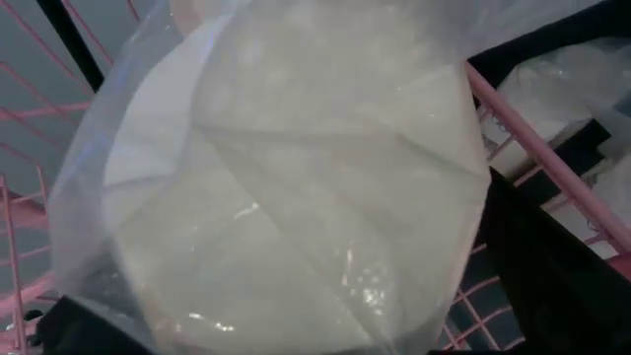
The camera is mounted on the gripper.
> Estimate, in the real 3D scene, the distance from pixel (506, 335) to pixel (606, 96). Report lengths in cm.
25.6 centimetres.
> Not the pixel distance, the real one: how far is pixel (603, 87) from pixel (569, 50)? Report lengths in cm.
4.5 centimetres.
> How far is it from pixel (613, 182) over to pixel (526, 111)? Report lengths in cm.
7.9 centimetres.
